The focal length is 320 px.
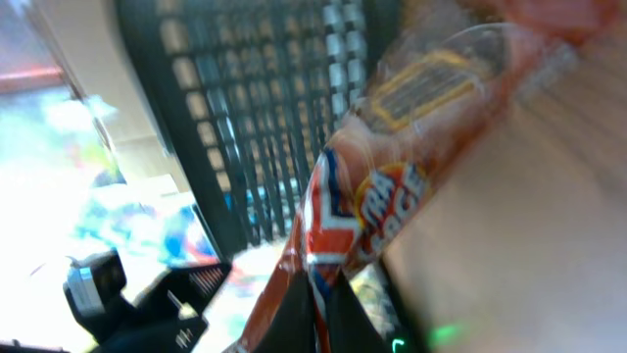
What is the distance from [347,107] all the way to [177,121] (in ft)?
0.63

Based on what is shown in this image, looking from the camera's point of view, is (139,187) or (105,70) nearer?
(105,70)

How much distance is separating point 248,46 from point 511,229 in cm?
28.3

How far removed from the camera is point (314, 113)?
0.38 meters

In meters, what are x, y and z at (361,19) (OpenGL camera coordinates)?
(0.054, 0.164, -0.334)

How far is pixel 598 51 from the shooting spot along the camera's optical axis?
0.15 metres

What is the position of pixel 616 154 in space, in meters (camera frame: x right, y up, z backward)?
(0.144, 0.010, -0.148)

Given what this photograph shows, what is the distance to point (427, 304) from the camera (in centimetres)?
42.7

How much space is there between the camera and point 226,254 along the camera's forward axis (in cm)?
45.9

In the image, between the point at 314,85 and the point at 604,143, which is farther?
the point at 314,85

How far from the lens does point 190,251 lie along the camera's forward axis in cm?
111.2

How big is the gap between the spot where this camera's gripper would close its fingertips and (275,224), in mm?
372

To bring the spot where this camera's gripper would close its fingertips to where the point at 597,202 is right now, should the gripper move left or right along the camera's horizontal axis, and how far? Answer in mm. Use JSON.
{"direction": "right", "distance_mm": 147}

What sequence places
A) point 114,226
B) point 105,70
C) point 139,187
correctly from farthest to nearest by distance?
point 114,226 > point 139,187 > point 105,70

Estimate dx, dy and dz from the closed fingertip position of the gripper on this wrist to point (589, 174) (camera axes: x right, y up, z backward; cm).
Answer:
(14.4, 3.5, -6.8)

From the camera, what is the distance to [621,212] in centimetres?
15.1

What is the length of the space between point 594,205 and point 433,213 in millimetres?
195

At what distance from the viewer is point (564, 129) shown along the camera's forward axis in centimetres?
17.2

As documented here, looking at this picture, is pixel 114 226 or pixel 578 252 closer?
pixel 578 252

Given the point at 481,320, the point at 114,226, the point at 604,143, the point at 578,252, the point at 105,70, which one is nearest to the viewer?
the point at 604,143

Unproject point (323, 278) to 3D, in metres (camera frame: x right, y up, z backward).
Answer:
(0.003, -0.027, -0.082)

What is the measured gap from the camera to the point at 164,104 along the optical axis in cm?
32.2

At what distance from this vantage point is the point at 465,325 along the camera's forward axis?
329 mm

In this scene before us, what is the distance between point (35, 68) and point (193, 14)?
2.217 ft

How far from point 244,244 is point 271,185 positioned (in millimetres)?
104

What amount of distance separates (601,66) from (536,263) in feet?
0.42

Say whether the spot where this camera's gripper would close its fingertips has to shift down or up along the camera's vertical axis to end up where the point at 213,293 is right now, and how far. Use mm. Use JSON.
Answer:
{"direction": "down", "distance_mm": 99}
